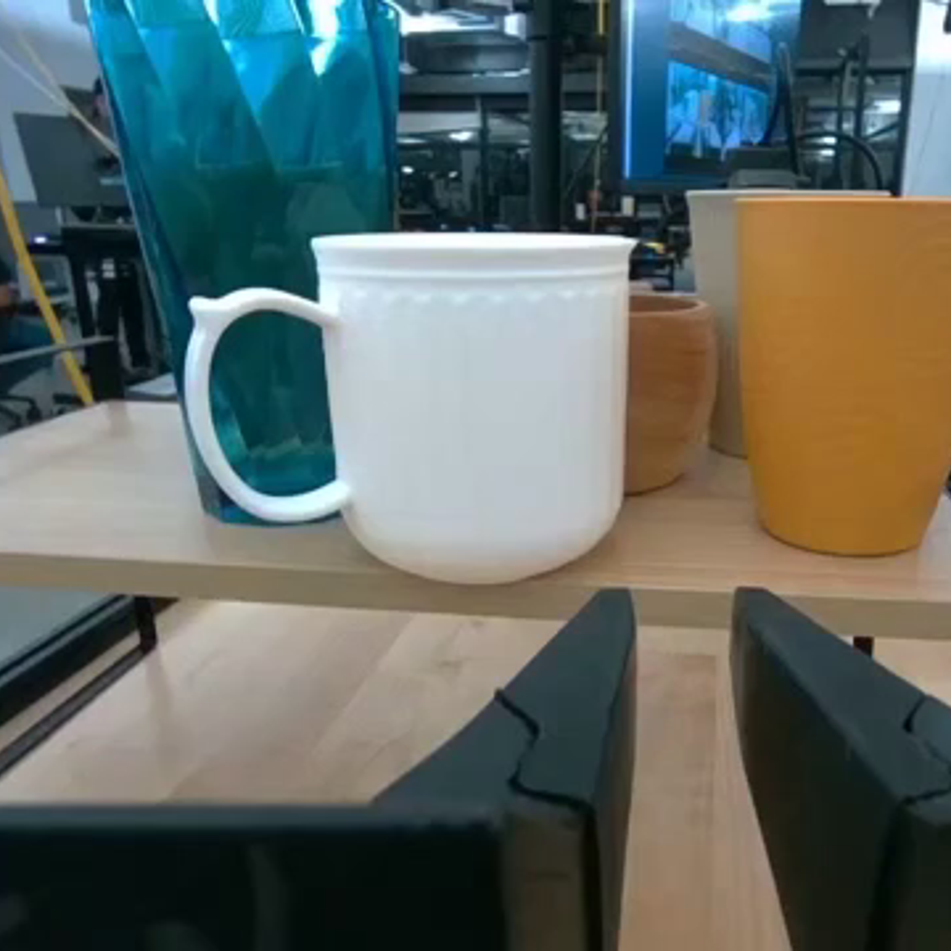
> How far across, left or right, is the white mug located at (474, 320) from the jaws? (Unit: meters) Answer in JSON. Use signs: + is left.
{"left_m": 0.041}
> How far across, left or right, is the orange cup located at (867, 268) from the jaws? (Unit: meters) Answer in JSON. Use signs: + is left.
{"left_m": -0.055}
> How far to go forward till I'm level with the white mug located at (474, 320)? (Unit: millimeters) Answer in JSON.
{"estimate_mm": 101}
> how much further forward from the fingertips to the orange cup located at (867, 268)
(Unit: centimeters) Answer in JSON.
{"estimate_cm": 12.6}
